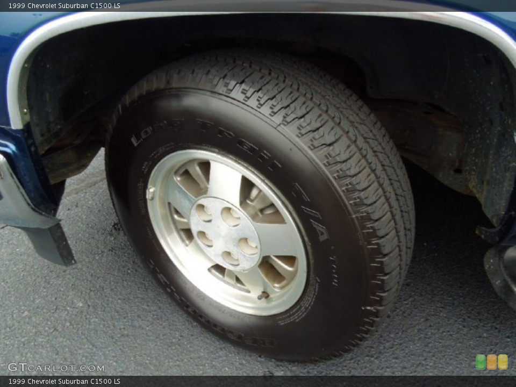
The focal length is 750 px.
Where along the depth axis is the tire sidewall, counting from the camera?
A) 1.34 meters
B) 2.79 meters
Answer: A
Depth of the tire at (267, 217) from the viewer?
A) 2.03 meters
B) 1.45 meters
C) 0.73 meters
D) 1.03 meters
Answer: B
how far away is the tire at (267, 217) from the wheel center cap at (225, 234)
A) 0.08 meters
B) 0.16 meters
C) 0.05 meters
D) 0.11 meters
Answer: D
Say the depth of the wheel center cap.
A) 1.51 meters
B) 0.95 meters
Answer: A
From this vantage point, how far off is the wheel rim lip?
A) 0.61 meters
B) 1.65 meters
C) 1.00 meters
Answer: B
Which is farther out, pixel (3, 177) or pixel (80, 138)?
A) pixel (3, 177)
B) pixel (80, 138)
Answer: B
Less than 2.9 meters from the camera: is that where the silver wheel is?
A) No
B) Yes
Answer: B
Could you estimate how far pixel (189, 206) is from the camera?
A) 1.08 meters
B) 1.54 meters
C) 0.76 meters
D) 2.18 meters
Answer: B
